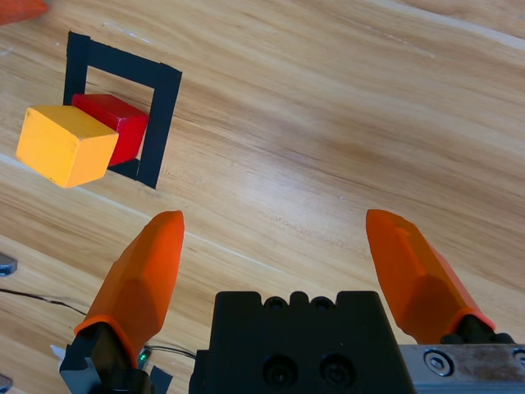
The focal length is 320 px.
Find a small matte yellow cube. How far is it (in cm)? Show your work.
Position in the image: (64, 144)
Endpoints: (45, 176), (83, 112)
Size in pixels = sqrt((83 - 45)**2 + (176 - 112)**2) = 74 px
Actual size ~ 5.0 cm
Distance = focal length * actual size / size in pixels = 320 * 5.0 / 74 = 21.6 cm
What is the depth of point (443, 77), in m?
0.21
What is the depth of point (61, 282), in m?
0.35
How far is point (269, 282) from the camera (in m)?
0.29
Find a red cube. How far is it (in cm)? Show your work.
Position in the image: (126, 119)
Endpoints: (101, 94), (136, 154)
Size in pixels = sqrt((136 - 101)**2 + (154 - 94)**2) = 69 px
Actual size ~ 5.3 cm
Distance = focal length * actual size / size in pixels = 320 * 5.3 / 69 = 24.6 cm
